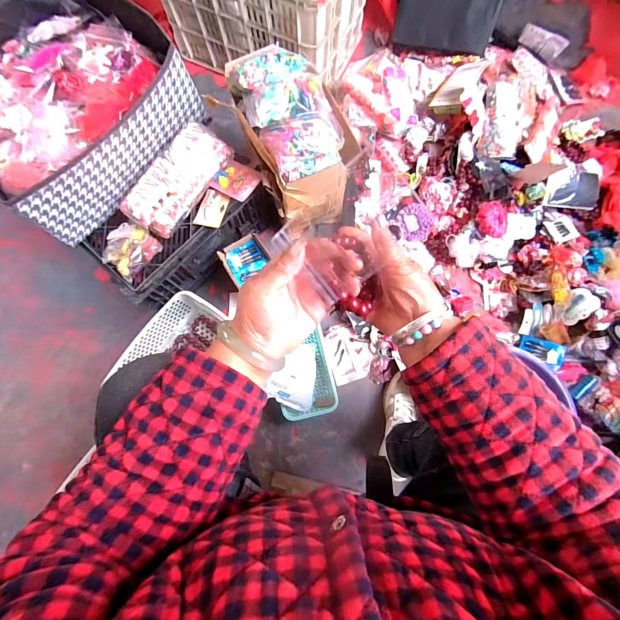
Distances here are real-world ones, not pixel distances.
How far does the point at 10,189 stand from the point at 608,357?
123.2 cm

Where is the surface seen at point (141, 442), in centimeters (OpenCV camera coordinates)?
(-13.6, 10.7, 25.7)

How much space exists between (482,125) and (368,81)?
327 millimetres

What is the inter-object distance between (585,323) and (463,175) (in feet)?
1.512

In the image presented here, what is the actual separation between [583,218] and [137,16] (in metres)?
1.159

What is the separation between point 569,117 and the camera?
979mm

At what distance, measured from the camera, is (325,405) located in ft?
2.406

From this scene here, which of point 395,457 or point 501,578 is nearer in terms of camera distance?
point 501,578

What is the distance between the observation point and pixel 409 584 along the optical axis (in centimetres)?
18.7

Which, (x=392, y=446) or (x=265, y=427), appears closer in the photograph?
(x=392, y=446)

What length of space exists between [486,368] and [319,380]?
545 mm

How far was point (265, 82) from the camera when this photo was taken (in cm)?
59.4

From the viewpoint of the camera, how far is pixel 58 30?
0.595 metres

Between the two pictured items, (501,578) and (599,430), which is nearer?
(501,578)

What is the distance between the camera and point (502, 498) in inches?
10.17

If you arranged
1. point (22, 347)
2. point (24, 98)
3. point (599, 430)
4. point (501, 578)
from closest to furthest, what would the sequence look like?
point (501, 578)
point (24, 98)
point (599, 430)
point (22, 347)

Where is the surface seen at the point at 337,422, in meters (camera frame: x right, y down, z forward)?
(0.066, 0.267, 0.756)

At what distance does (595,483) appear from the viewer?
0.772 feet

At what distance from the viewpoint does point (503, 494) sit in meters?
0.258

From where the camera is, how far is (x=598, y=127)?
0.943 meters

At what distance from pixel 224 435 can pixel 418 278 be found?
22.2 cm

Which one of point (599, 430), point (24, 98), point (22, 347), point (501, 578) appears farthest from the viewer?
point (22, 347)

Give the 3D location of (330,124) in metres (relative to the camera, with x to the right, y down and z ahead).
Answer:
(0.039, -0.356, 0.611)
